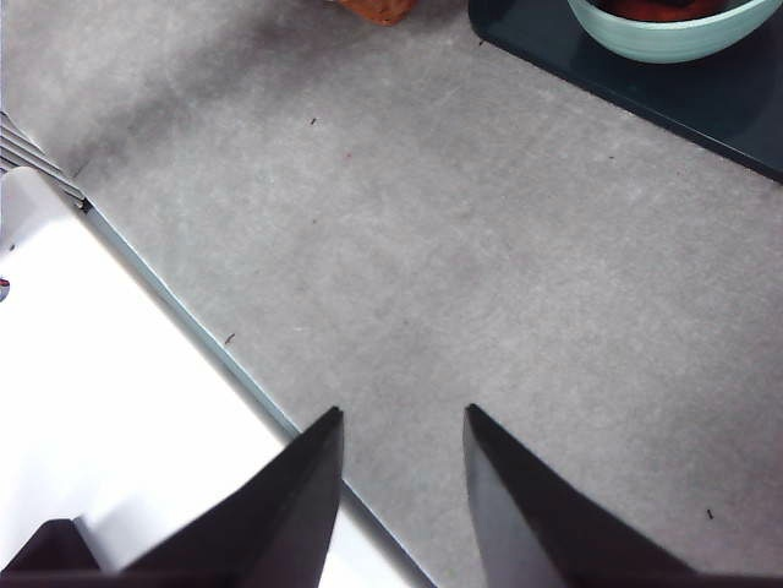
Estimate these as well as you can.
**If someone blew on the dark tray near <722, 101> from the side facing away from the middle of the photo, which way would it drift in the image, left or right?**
left

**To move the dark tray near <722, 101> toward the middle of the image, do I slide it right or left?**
left

